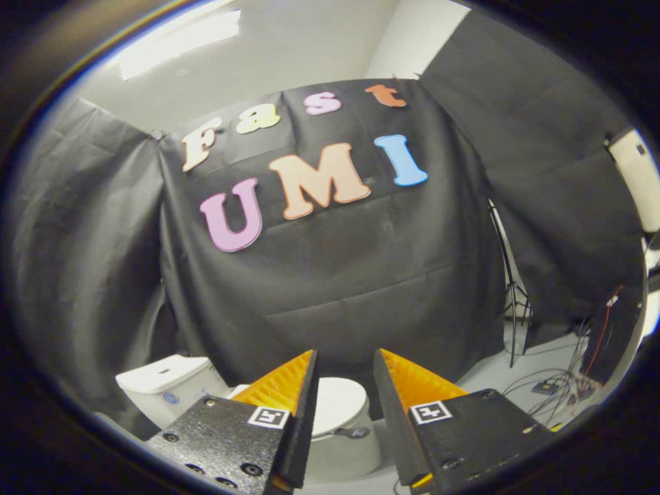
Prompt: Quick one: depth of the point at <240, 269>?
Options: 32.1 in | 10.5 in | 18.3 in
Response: 32.1 in

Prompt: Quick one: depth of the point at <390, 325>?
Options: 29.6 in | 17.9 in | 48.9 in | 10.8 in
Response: 29.6 in

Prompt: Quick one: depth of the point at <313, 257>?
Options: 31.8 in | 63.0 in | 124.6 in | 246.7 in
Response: 31.8 in

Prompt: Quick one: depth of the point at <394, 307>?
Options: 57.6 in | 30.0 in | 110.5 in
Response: 30.0 in

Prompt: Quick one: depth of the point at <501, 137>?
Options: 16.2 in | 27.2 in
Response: 27.2 in

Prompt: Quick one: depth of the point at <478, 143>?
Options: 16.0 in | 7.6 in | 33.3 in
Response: 33.3 in

